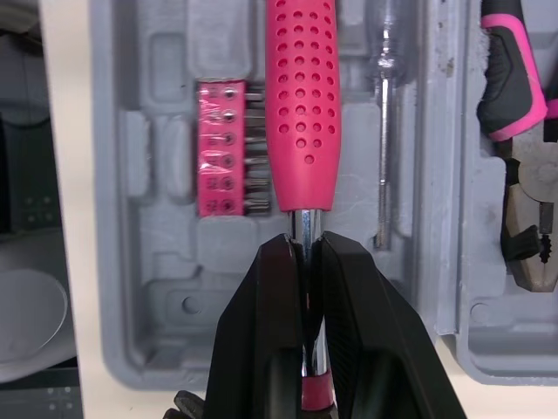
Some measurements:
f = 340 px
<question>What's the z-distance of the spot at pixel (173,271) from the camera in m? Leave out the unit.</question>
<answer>0.130</answer>
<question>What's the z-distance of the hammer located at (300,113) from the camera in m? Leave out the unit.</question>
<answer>0.099</answer>
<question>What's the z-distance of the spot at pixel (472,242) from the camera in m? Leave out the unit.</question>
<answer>0.126</answer>
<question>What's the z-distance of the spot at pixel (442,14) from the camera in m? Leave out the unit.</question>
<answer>0.114</answer>
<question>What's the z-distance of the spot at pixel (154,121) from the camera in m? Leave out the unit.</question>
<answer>0.125</answer>
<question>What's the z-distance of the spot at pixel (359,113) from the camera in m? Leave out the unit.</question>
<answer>0.120</answer>
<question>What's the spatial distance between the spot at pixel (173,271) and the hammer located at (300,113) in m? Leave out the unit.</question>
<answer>0.076</answer>
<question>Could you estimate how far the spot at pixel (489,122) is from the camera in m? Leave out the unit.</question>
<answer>0.123</answer>
